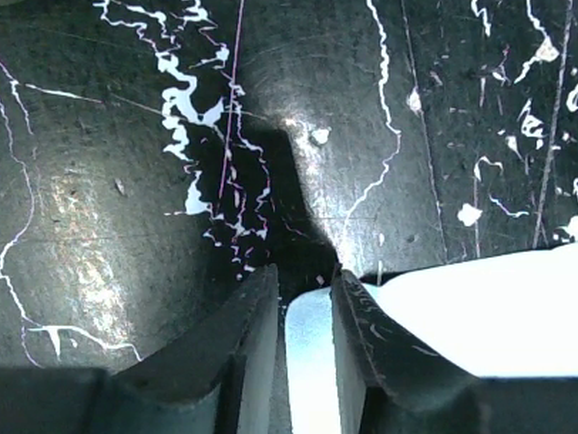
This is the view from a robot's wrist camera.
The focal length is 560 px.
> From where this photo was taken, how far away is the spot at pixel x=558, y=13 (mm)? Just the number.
147
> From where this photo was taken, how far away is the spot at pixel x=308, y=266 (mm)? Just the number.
154
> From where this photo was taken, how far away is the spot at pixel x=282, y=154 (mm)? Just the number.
146
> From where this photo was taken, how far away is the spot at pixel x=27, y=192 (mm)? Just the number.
140
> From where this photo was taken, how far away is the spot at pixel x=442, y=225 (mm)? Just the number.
157
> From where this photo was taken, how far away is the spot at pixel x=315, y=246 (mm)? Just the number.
153
